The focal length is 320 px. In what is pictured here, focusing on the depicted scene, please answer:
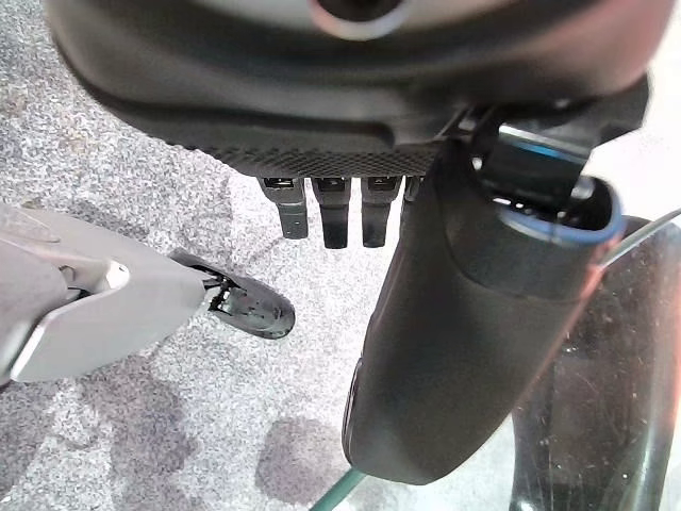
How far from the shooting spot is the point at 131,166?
1.384ft

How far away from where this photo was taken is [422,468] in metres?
0.09

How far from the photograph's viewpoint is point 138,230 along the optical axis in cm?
42.2

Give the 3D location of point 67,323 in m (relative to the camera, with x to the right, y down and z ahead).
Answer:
(-0.131, 0.025, 0.146)

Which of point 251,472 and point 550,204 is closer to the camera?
point 550,204

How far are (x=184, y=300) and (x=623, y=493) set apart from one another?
0.34 m

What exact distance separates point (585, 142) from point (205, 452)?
21.16 inches

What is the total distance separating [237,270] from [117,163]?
20.2 cm

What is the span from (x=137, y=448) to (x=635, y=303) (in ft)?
1.83

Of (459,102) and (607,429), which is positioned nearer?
(459,102)

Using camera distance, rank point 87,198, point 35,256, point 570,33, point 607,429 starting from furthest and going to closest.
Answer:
point 87,198 > point 607,429 > point 35,256 > point 570,33

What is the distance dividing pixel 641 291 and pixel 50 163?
61.7 centimetres

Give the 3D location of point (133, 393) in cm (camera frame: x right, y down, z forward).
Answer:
(-29.1, 16.4, 42.3)

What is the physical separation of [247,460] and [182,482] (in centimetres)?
8.4

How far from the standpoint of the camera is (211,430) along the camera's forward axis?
17.64 inches

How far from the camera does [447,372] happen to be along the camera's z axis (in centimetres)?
6.3

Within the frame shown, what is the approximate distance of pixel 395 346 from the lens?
0.220ft

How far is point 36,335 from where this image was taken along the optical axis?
13.3 centimetres

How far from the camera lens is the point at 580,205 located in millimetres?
54

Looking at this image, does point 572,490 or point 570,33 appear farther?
point 572,490

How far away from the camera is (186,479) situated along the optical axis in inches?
17.10

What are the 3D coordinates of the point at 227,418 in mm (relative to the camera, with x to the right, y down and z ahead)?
(-180, 212, 455)

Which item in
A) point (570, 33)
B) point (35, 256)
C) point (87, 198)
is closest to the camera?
point (570, 33)
